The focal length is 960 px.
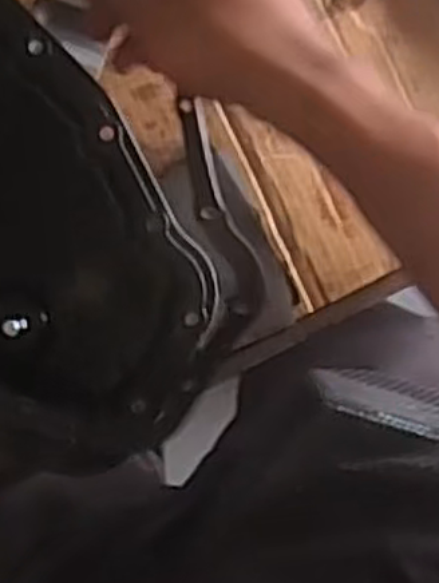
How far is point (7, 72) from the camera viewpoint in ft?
1.719

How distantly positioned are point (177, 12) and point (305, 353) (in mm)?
318

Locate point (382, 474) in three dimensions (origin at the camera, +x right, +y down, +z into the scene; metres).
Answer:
(0.075, 0.084, 0.452)

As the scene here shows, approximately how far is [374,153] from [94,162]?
0.199 metres

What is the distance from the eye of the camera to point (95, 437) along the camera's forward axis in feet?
1.669

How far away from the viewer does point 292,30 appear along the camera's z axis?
387 mm

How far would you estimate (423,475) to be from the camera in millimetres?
451

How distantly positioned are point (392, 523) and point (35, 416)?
7.55 inches

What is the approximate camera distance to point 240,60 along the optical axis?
0.389 m

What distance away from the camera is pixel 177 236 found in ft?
1.675

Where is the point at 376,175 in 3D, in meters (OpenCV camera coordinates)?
(0.063, -0.047, 0.388)

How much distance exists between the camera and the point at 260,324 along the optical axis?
22.56 inches

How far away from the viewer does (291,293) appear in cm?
57.7

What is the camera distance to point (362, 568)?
1.323 feet

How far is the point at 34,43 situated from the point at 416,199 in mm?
235

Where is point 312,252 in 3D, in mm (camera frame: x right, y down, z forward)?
(56, -25, 582)

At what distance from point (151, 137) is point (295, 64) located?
19.7cm
